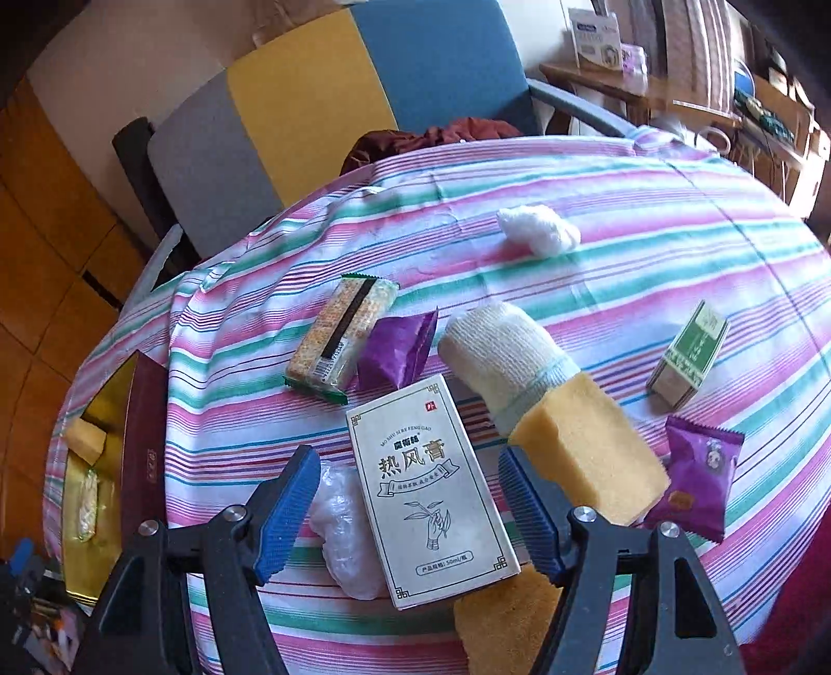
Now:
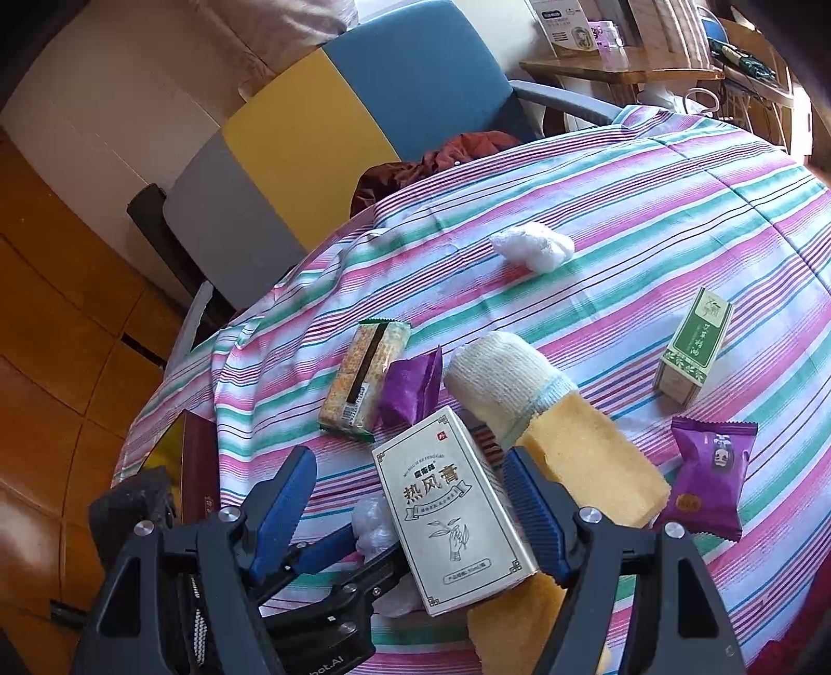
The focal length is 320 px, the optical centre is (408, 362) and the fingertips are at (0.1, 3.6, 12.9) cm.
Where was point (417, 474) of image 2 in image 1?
[397, 445]
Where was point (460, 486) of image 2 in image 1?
[446, 465]
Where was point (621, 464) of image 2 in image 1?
[631, 453]
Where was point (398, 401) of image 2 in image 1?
[385, 360]
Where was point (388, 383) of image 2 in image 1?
[373, 341]
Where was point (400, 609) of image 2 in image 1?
[364, 596]
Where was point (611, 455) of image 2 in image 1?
[621, 441]
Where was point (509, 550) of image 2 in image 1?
[495, 543]
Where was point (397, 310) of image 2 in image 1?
[385, 269]
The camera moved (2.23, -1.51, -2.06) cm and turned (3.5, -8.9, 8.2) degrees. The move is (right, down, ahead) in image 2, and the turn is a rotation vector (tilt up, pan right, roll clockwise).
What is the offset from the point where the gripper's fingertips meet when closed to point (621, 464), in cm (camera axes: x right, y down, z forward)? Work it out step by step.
Match in image 1: (631, 453)
Lens distortion: too large to triangulate
Depth ≈ 11.1 cm
Right of the camera ≈ 9.3 cm
Down from the camera ≈ 4.4 cm
From the fingertips = (right, down, depth) - fingertips = (9.3, 4.4, 11.1) - (0.1, 3.6, 12.9) = (9.2, 0.8, -1.8) cm
Between the fingers? no
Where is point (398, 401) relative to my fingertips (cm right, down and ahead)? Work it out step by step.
Match in image 1: (385, 360)
Lens distortion: small
Corrected for the turn = (385, 360) rotated by (-3.5, 8.9, -8.2) degrees = (436, 379)
Disparity in x = 436 - 398 = 38 px
Pixels from centre = 436 - 408 = 28 px
Depth = (focal length · move right - pixels from centre · move ahead) / disparity = (320 · 2.23 - 28 · (-2.06)) / 38 = (713.6 - (-57.68)) / 38 = 771.28 / 38 = 20.3 cm
Right of the camera = (x - centre x) · depth / focal length = (398 - 408) · 20.3 / 320 = -0.6 cm
Down from the camera = (y - centre y) · depth / focal length = (401 - 362) · 20.3 / 320 = 2.5 cm
From the fingertips = (right, down, depth) - fingertips = (-0.6, 2.5, 20.3) - (0.1, 3.6, 12.9) = (-0.7, -1.1, 7.4) cm
Between the fingers? no
